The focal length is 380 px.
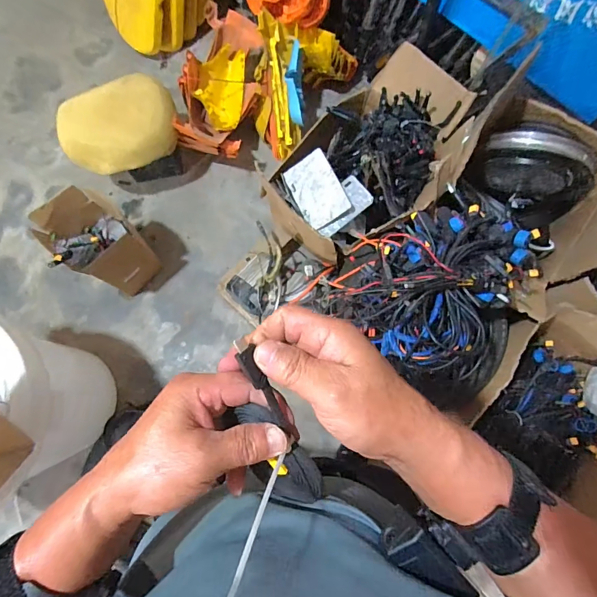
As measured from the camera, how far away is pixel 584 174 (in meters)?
0.89

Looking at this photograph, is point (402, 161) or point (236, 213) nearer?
point (402, 161)

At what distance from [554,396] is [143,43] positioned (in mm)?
1785

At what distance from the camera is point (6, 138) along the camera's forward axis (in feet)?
4.75

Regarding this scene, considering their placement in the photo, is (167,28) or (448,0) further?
(167,28)

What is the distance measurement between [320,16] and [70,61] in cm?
103.7

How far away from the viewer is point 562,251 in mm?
963

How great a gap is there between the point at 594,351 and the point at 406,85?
844mm

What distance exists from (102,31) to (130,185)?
0.73 m

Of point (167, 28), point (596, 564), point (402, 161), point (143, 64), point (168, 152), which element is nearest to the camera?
point (596, 564)

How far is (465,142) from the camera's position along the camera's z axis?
2.853 ft

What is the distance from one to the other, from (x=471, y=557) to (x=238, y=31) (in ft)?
4.96

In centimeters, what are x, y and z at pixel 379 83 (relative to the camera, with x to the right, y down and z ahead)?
(23.6, -62.9, 112.0)

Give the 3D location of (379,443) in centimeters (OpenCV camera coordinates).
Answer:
(4.8, 8.6, 22.7)

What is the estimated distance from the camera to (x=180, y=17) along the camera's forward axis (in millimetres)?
1362

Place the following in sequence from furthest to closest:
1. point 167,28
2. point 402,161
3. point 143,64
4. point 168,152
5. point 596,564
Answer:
1. point 143,64
2. point 167,28
3. point 168,152
4. point 402,161
5. point 596,564

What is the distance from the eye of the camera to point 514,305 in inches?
33.04

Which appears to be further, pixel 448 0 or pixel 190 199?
pixel 190 199

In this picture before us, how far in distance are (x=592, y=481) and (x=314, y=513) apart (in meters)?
0.93

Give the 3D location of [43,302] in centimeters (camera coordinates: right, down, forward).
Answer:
(-86.7, 1.3, 130.4)

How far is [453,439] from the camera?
238mm

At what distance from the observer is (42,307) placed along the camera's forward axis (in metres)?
1.30

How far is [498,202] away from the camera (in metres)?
1.00
